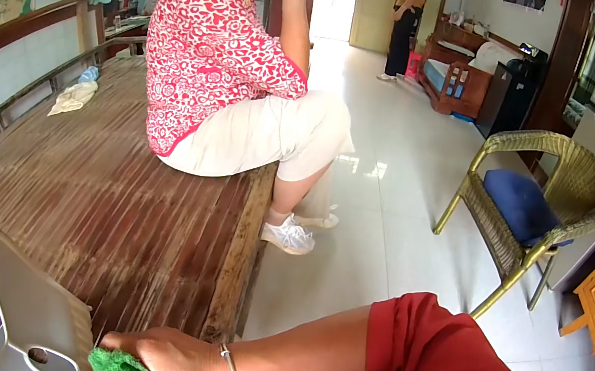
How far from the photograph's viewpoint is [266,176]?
791 millimetres

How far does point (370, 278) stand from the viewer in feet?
3.981

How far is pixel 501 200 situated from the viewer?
1036 mm

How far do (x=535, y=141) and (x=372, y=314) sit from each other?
1.389m

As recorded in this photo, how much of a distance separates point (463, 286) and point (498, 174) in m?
0.541

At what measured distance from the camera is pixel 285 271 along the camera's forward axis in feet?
3.728

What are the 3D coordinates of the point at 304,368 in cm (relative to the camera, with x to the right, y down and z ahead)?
(0.8, 17.2, 25.6)

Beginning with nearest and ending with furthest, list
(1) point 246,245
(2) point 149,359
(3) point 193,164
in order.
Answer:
(2) point 149,359 < (1) point 246,245 < (3) point 193,164

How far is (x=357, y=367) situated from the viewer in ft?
0.869

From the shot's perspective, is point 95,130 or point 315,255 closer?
point 95,130

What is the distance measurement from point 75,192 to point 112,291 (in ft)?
1.175

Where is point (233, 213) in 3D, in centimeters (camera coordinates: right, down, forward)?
(-14.2, 6.2, 67.7)

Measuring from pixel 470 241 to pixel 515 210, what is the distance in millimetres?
559

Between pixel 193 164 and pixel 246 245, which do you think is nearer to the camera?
pixel 246 245

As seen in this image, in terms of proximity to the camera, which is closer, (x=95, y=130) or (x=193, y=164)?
(x=193, y=164)

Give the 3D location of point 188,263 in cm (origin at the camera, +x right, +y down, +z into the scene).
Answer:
(-20.8, 14.7, 55.4)

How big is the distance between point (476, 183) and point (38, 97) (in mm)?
2166

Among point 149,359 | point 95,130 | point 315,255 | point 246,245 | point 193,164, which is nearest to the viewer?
point 149,359

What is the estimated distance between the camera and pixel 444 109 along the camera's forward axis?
305.9 cm

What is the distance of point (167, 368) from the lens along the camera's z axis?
0.716 ft

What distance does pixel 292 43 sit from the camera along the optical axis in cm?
56.3

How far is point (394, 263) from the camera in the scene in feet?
4.287

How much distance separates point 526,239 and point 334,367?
1.008 metres
